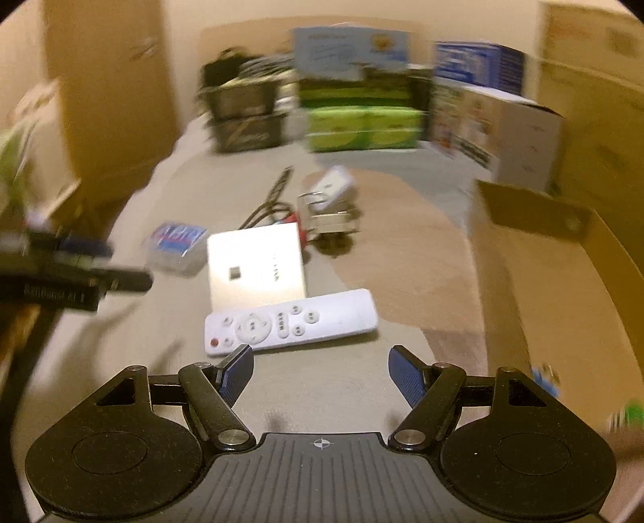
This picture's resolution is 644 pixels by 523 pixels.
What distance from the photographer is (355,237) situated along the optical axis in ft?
1.169

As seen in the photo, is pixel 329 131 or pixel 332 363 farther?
pixel 329 131

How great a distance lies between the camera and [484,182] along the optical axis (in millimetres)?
338

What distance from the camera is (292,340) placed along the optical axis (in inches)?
9.14

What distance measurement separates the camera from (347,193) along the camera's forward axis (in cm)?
36.8

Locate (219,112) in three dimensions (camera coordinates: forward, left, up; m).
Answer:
(0.590, 0.233, 0.384)

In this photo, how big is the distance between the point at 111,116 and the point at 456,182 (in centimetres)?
192.3

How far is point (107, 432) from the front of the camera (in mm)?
46

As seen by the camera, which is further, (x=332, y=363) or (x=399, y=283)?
(x=399, y=283)

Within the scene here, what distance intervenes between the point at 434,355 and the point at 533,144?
35.4 cm

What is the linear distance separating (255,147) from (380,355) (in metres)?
0.595

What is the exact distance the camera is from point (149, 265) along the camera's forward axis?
331 millimetres

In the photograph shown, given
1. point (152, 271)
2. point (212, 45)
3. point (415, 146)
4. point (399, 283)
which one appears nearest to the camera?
point (399, 283)

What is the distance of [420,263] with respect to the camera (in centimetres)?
31.5

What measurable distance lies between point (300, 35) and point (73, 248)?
1.943 feet

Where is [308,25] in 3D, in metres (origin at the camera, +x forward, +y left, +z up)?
(1.243, 0.064, 1.423)

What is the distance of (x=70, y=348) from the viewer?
0.761ft
